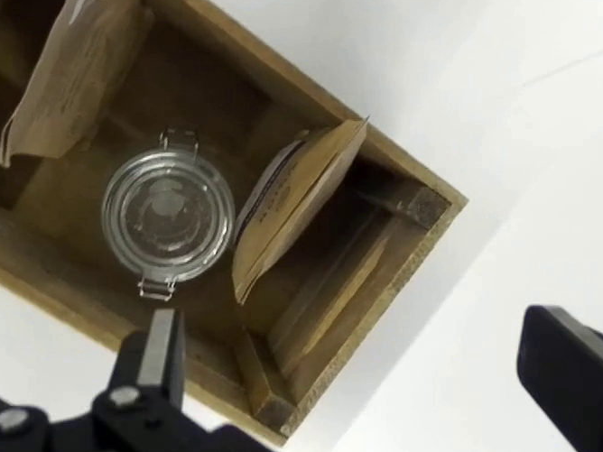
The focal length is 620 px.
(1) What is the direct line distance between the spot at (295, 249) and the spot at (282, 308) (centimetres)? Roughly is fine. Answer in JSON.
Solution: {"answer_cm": 6}
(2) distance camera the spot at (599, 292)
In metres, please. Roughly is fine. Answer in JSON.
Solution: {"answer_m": 0.64}
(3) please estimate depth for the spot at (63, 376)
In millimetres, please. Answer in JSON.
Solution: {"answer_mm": 528}
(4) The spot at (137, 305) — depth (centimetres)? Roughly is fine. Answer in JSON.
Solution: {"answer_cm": 50}
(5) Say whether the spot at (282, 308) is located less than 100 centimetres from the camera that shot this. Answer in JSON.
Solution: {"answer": true}
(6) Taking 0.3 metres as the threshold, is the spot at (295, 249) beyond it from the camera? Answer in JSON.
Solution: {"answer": true}
